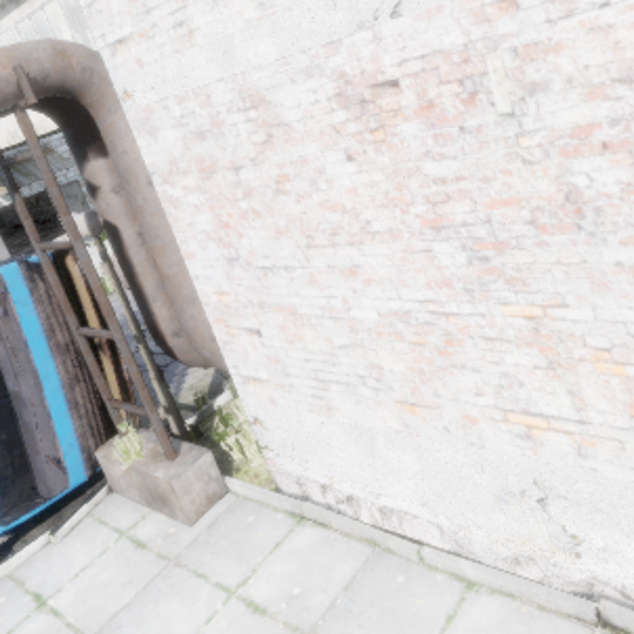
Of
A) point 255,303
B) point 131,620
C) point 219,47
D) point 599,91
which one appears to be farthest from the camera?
point 131,620

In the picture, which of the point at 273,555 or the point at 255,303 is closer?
the point at 255,303

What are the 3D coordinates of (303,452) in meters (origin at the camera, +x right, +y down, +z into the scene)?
(-0.14, 1.29, 7.06)

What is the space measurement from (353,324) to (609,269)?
2.21 metres

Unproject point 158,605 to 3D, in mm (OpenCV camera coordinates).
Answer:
(-1503, 2654, 6894)

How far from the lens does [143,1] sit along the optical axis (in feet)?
17.1

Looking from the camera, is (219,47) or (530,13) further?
(219,47)

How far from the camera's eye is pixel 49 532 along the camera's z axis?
27.7 ft

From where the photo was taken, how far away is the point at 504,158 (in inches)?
153

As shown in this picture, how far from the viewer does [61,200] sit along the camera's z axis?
677 centimetres

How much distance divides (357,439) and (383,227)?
2299mm

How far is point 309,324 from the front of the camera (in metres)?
5.93

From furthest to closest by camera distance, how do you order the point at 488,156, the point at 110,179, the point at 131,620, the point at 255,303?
the point at 110,179 → the point at 131,620 → the point at 255,303 → the point at 488,156

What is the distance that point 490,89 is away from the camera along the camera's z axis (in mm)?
3705

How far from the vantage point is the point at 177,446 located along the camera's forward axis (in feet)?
26.9

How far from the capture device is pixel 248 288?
6.27 metres

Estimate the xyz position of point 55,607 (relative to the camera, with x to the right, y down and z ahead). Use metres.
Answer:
(-2.66, 2.87, 7.39)

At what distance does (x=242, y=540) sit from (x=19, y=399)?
3.32 meters

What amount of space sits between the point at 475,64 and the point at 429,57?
1.00 feet

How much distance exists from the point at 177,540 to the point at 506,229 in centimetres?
529

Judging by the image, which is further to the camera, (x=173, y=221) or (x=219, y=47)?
(x=173, y=221)

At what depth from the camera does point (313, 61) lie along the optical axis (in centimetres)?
441

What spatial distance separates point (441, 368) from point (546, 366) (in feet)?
2.83
